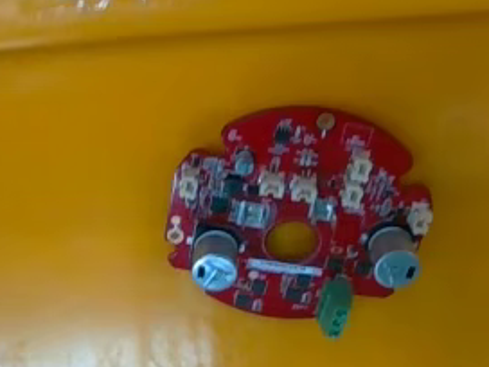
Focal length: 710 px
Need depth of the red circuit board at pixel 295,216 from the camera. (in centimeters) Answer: 24.8 centimeters
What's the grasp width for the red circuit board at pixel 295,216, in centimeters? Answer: 8.8 centimeters
